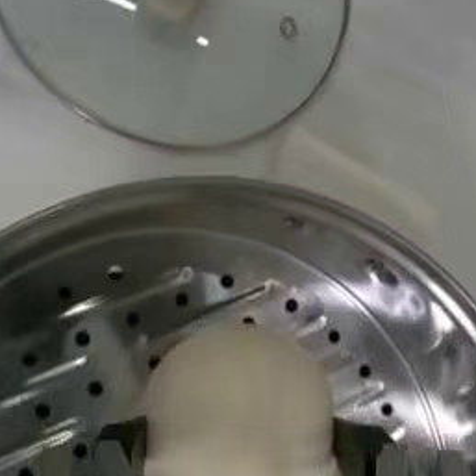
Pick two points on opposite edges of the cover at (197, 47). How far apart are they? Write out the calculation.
Real size ≈ 25.5 cm
Endpoints: (13, 47), (339, 47)
Apparent size = 339 − 13 = 326 px
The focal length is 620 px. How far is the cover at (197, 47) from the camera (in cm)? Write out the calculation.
Depth = focal length × real size ÷ apparent size = 620 × 25.5 ÷ 326 = 48.5 cm
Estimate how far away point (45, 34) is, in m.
0.437
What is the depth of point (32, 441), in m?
0.268
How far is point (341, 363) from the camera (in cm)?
31.2
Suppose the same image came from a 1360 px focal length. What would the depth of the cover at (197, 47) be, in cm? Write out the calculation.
Depth = focal length × real size ÷ apparent size = 1360 × 25.5 ÷ 326 = 106.4 cm
